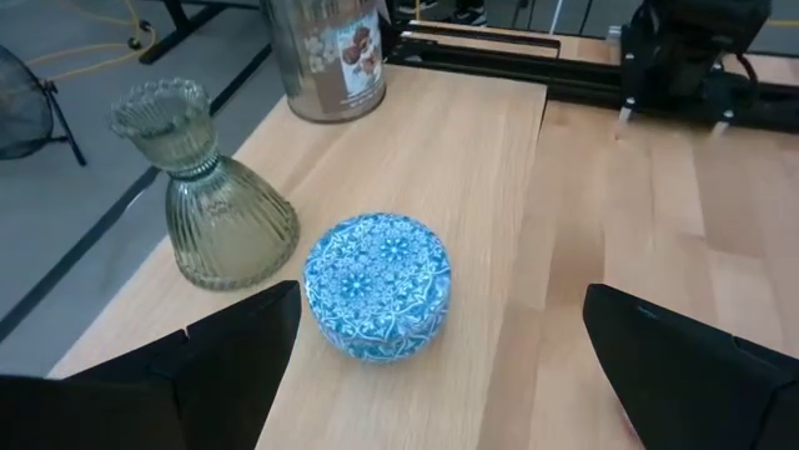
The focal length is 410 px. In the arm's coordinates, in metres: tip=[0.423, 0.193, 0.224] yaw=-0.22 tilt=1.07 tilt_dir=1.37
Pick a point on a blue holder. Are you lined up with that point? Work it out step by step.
Blue holder: pixel (378, 286)
Spot straight below the gripper: (435, 402)
Error right in the image ≈ -0.022 m
Error up in the image ≈ 0.032 m
Image right, in the arm's axes = (cos(yaw), sin(yaw)) = (cos(-0.22), sin(-0.22)) = (0.976, -0.218)
Image up, in the arm's axes = (-sin(yaw), cos(yaw)) = (0.218, 0.976)
Move = error right × image right + error up × image up = -0.022 × (0.976, -0.218) + 0.032 × (0.218, 0.976) = (-0.014, 0.036) m
Goal = tip + move = (0.423, 0.193) + (-0.014, 0.036) = (0.409, 0.229) m
Distance to move = √((-0.014)² + 0.036²) = 0.039 m
Lined up (within 0.02 m)? 0.039 ≥ 0.02, so no
